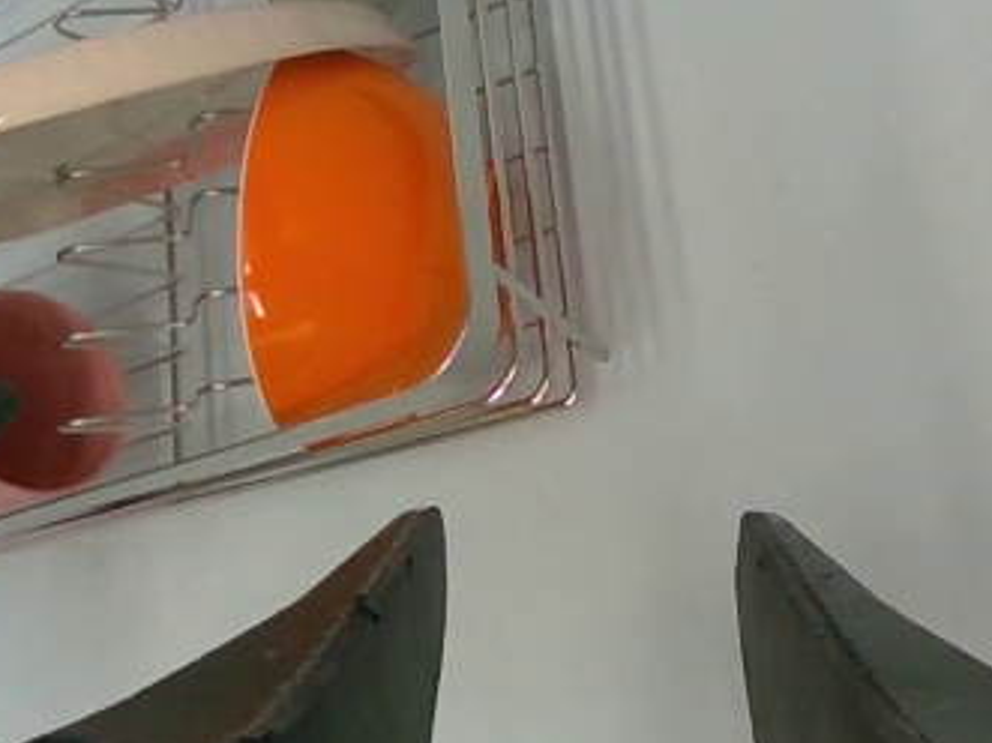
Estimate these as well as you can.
Question: Would it be wrong to say the gripper is to the left of the pink cup in the wrist camera image?
A. yes B. no
Answer: A.

Question: If the pink cup swapped spots with whatever lies at the centre of the frame, would the centre item head right or left?
A. right B. left
Answer: B.

